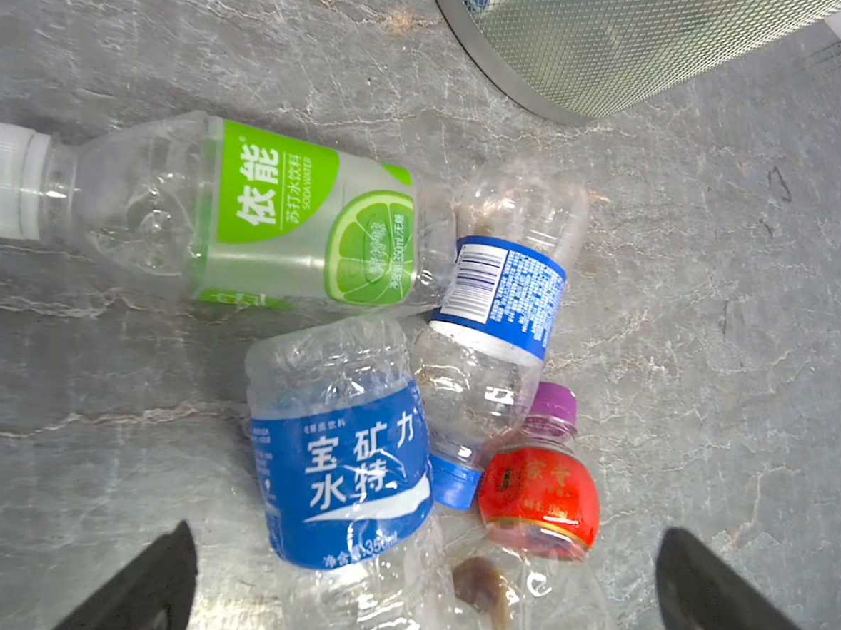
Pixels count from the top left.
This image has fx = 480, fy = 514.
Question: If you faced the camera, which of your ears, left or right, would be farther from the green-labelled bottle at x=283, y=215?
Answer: Left.

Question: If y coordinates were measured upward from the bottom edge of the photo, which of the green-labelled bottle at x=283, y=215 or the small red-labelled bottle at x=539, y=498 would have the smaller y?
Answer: The small red-labelled bottle.

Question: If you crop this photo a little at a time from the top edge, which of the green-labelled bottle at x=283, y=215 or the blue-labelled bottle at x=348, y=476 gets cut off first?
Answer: The green-labelled bottle.

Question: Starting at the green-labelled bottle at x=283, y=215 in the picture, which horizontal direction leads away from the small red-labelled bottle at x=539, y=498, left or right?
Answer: Left.

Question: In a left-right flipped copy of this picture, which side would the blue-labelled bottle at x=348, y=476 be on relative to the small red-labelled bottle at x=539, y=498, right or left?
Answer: Right.

